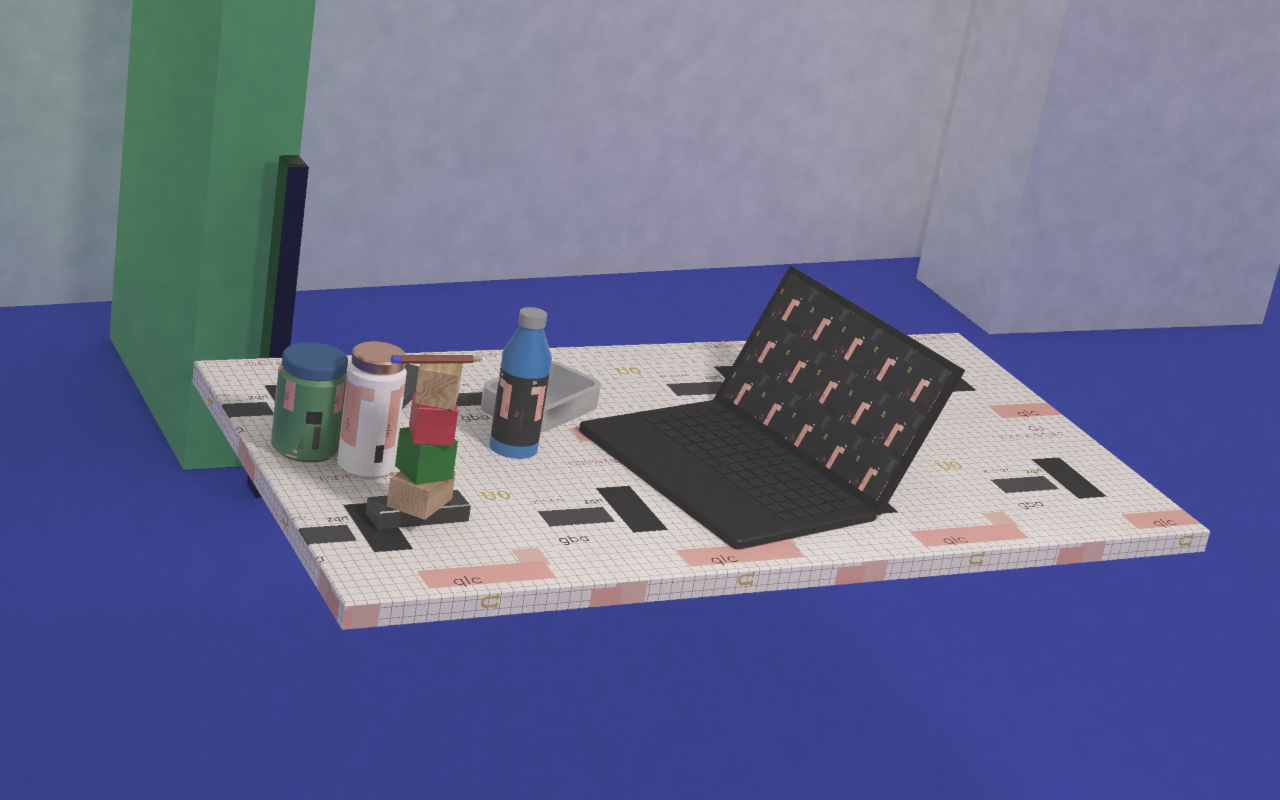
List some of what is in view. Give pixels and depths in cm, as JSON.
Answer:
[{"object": "laptop", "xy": [792, 423], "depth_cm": 268.0}, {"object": "bottle", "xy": [522, 388], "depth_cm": 253.5}]

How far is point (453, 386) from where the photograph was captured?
7.620 feet

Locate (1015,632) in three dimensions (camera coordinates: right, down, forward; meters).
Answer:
(0.682, 0.422, 4.225)

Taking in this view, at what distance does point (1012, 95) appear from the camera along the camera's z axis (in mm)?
5429

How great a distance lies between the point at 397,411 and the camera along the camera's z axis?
2449 mm

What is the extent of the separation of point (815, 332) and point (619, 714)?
1238 millimetres

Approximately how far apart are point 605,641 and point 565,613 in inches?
4.12

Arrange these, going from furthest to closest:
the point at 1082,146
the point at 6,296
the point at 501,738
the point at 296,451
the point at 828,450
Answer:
the point at 1082,146, the point at 6,296, the point at 501,738, the point at 828,450, the point at 296,451

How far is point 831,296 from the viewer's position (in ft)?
8.848

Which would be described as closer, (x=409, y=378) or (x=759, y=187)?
(x=409, y=378)

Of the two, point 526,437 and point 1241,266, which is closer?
point 526,437

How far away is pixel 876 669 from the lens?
13.202 feet

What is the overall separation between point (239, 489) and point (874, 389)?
1928 millimetres

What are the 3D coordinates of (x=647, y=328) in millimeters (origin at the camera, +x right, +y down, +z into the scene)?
(17, -162, 5263)

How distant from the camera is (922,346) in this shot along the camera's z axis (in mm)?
2588

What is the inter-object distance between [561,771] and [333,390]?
1.291 m

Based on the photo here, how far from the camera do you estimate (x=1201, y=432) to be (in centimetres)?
521.9

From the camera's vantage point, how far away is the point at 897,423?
2.579m
